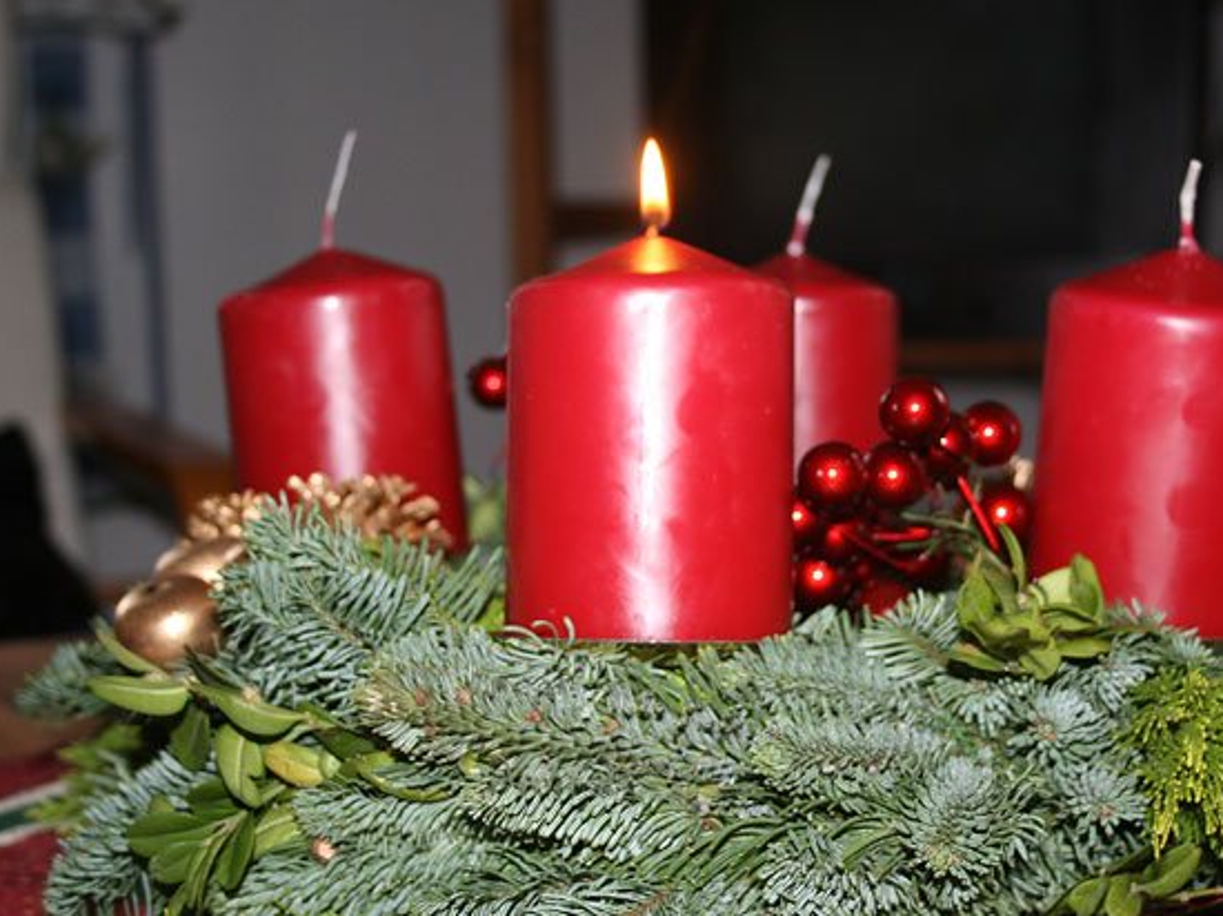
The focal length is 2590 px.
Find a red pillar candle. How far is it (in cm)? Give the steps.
Position in the image: (652, 447)
Opposite edges: (648, 158), (652, 639)
Apparent size = √((652 - 648)² + (639 - 158)²) = 481 px
True size ≈ 12.0 cm
Depth = focal length × true size / apparent size = 2590 × 12.0 / 481 = 64.6 cm
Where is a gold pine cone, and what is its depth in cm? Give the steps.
Position in the image: (336, 503)
Opposite edges: (192, 510), (436, 510)
Apparent size = 436 - 192 = 244 px
True size ≈ 7.1 cm
Depth = focal length × true size / apparent size = 2590 × 7.1 / 244 = 75.4 cm
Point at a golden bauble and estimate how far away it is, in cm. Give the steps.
Position in the image: (167, 619)
Opposite edges: (116, 623), (214, 614)
Apparent size = √((214 - 116)² + (623 - 614)²) = 98 px
True size ≈ 2.6 cm
Depth = focal length × true size / apparent size = 2590 × 2.6 / 98 = 68.7 cm
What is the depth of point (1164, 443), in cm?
68.7
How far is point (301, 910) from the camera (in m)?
0.627
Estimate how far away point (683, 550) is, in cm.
64.6
